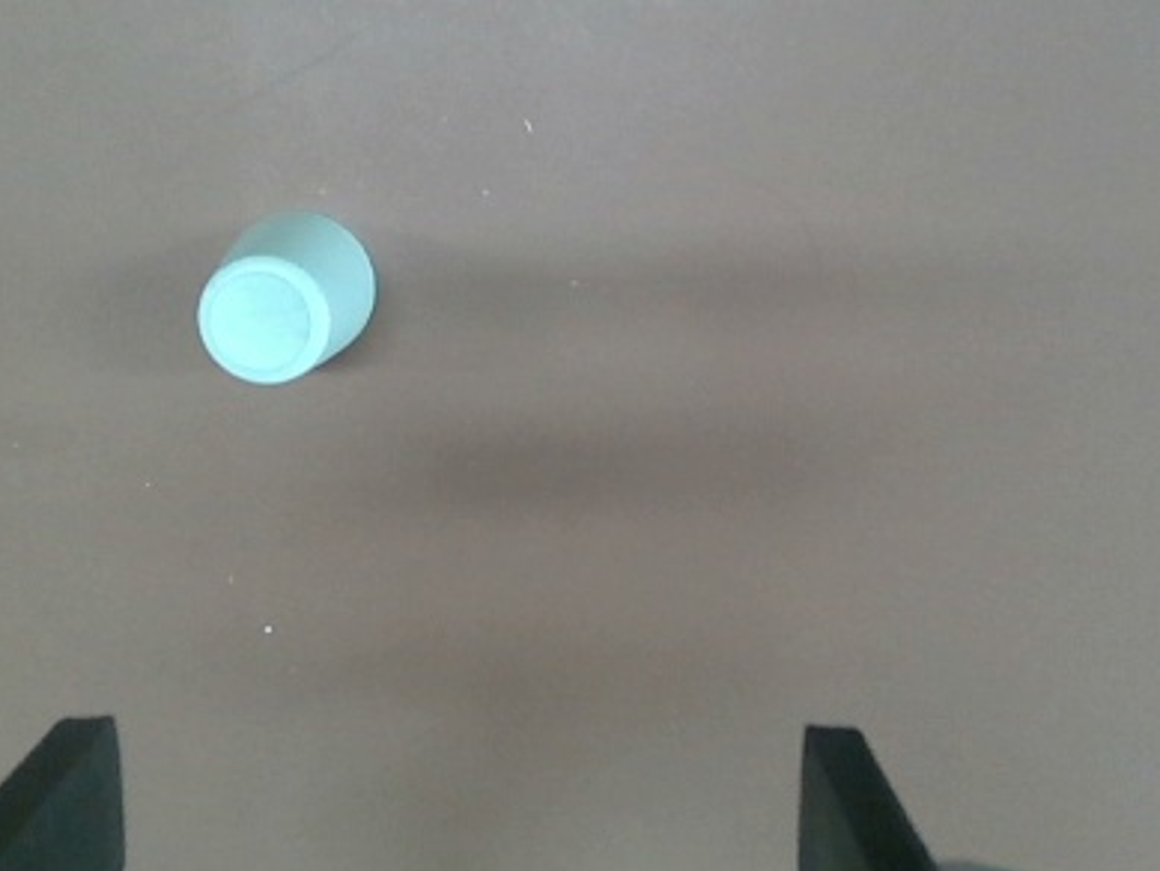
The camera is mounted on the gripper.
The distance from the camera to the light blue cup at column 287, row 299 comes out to 0.485 metres.
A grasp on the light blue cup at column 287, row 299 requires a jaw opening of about 0.063 metres.
